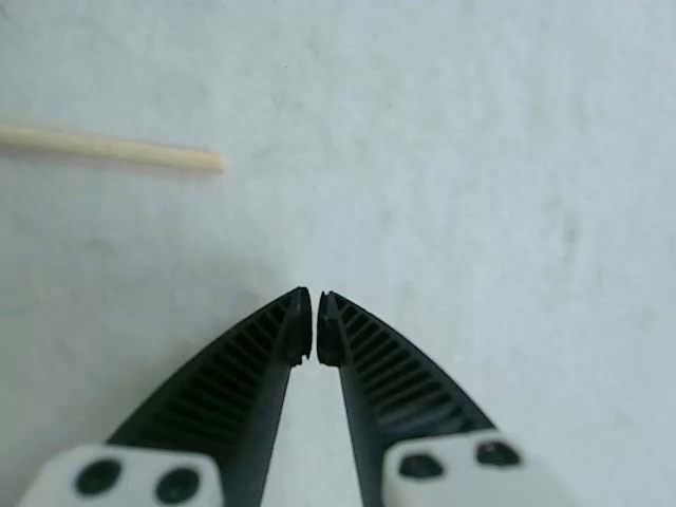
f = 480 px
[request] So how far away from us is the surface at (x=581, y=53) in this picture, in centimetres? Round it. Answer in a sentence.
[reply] Seen from the camera, the surface at (x=581, y=53) lies at a depth of 22 cm.
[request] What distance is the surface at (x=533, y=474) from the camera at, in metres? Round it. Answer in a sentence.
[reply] The camera sees the surface at (x=533, y=474) at a depth of 0.07 m.
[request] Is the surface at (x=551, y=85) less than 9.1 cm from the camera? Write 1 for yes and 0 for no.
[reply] 0
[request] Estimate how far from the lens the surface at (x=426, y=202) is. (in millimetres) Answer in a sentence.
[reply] Looking through the camera, the surface at (x=426, y=202) is about 205 mm away.
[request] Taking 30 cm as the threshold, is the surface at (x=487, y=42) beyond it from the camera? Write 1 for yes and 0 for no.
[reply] 0
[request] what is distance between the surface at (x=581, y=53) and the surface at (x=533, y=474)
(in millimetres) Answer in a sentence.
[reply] The surface at (x=581, y=53) and the surface at (x=533, y=474) sit about 214 mm from each other.
